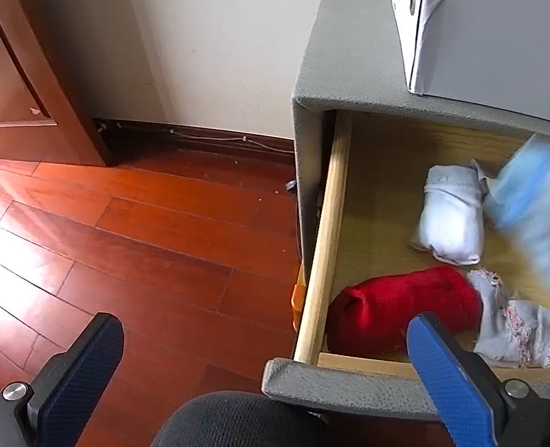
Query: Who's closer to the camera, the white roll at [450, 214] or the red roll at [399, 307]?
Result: The red roll.
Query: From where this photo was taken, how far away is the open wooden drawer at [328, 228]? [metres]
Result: 0.247m.
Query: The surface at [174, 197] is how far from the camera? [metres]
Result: 0.917m.
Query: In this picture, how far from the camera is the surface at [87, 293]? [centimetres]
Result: 78.6cm.
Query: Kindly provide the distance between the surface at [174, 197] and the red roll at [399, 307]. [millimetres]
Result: 789mm.
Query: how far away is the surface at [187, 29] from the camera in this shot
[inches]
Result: 26.6in.
